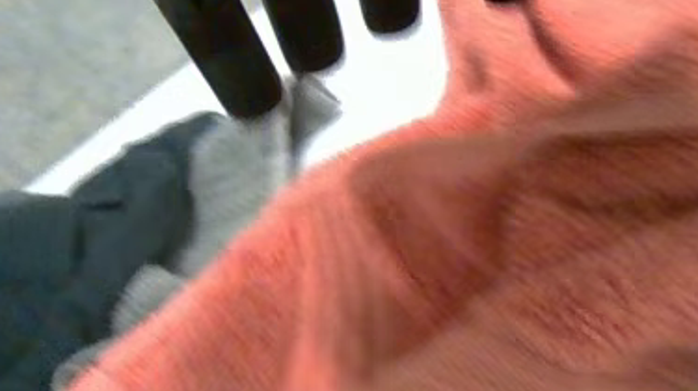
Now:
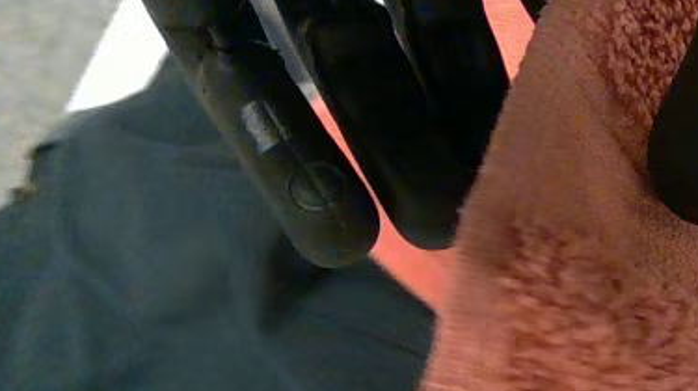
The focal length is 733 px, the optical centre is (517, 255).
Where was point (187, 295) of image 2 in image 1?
out of view
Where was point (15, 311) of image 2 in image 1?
out of view
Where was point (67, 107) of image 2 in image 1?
[38, 179]
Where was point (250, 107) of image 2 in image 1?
moved
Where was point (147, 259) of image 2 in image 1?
out of view
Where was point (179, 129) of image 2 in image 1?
out of view
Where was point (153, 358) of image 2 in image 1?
out of view
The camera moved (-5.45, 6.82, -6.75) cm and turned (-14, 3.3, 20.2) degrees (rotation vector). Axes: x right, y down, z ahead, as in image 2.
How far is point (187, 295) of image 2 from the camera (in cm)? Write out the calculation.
Same point in image 1: out of view, so can't triangulate
Depth ≈ 25.0 cm
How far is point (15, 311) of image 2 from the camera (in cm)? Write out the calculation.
Same point in image 1: out of view, so can't triangulate
Depth ≈ 31.2 cm
